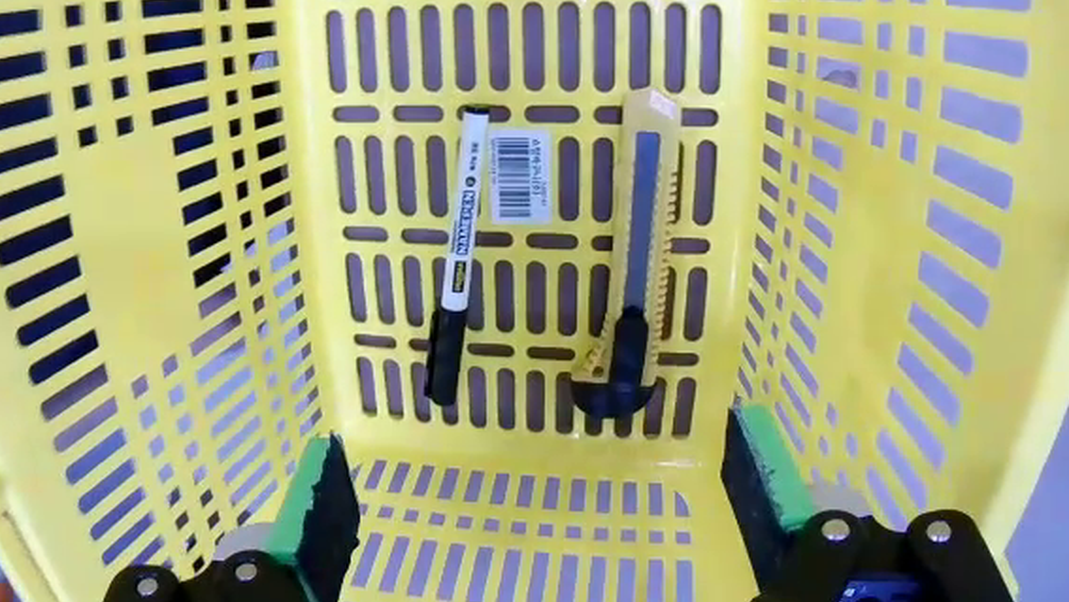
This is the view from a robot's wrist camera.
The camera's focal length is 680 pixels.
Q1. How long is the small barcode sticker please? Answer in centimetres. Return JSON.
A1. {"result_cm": 4.0}

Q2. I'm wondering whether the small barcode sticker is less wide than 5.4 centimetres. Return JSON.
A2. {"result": true}

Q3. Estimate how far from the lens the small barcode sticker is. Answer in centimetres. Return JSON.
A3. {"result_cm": 28.3}

